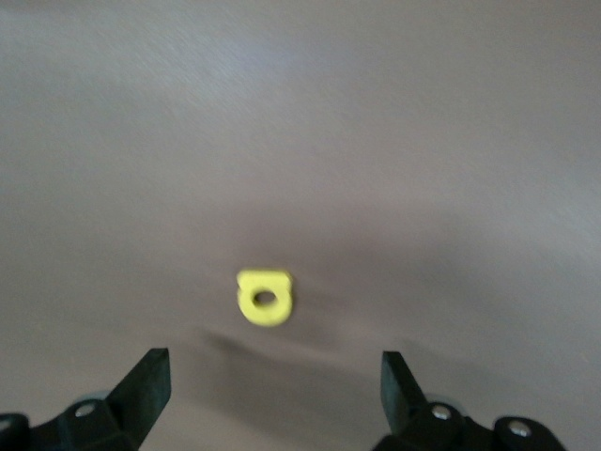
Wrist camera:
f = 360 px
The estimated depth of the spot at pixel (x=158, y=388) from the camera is 5.4 inches.
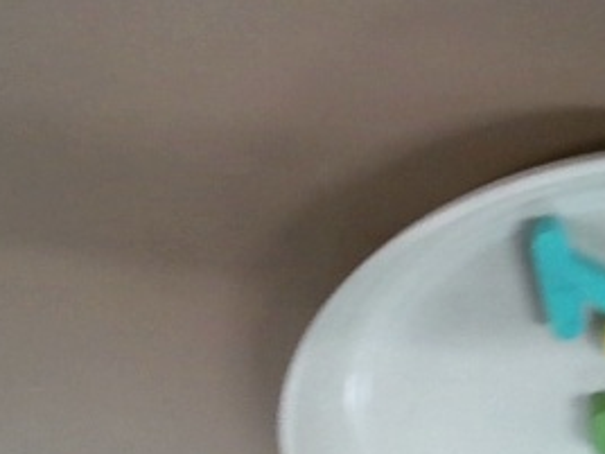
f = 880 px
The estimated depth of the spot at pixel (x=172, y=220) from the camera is 9.6 inches.
